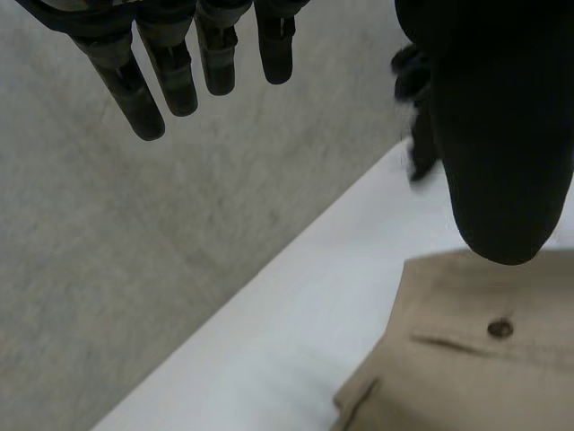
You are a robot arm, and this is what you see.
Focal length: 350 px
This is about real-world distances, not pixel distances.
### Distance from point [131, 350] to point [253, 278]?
Roughly 25.8 cm.

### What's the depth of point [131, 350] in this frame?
Roughly 62.0 cm.

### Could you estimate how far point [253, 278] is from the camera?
Roughly 73.2 cm.

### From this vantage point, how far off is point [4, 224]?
Roughly 53.6 cm.

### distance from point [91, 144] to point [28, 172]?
Roughly 10.4 cm.

